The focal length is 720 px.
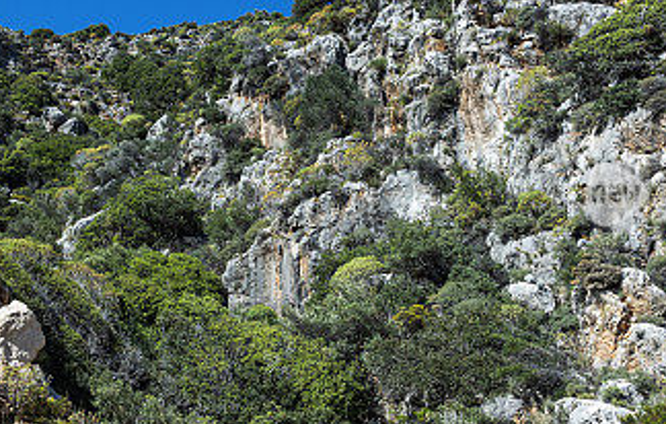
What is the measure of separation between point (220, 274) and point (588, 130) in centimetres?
1428

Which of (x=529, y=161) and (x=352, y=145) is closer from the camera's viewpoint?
(x=529, y=161)

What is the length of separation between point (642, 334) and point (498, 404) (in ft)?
13.2

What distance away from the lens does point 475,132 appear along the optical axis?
28.0 metres

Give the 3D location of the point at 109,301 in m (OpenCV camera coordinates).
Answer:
(-6.83, 2.71, 21.07)

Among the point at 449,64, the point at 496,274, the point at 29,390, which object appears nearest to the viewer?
the point at 29,390

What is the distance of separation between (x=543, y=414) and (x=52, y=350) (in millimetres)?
10886

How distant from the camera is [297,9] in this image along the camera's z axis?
159 ft

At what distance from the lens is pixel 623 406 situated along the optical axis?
54.5 ft

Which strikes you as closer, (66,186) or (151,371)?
(151,371)

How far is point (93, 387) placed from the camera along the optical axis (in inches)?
588

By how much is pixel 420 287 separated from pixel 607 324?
5.49 m

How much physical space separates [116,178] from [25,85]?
17074 millimetres

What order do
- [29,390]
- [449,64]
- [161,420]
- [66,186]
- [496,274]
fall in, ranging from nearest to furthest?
[29,390]
[161,420]
[496,274]
[449,64]
[66,186]

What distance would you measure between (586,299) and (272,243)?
38.8 ft

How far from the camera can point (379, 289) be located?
77.3 feet

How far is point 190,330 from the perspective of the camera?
21.4m

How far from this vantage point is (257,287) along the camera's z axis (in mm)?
27771

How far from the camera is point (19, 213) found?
1309 inches

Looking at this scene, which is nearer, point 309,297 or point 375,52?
point 309,297

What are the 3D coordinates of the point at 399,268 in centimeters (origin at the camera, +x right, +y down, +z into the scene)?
(204, 185, 2465)

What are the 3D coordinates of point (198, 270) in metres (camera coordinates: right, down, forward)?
(-5.32, 2.25, 27.38)

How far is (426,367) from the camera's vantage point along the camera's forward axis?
19277 mm
